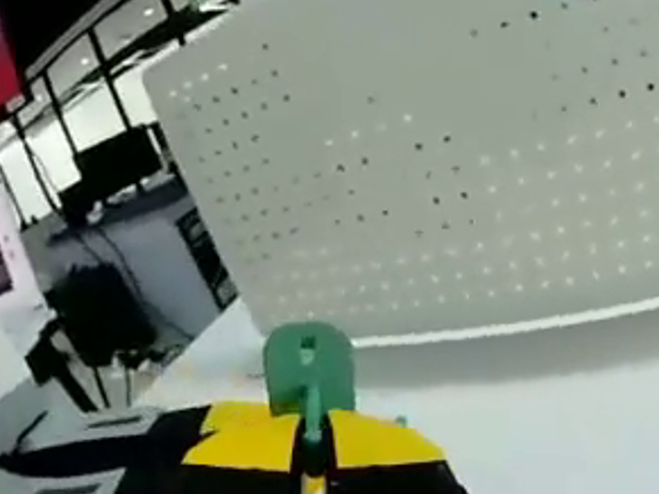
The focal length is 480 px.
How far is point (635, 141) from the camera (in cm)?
32.0
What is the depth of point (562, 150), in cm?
35.1
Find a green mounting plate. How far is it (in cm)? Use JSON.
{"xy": [306, 365], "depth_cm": 12.6}
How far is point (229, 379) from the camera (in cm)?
55.1
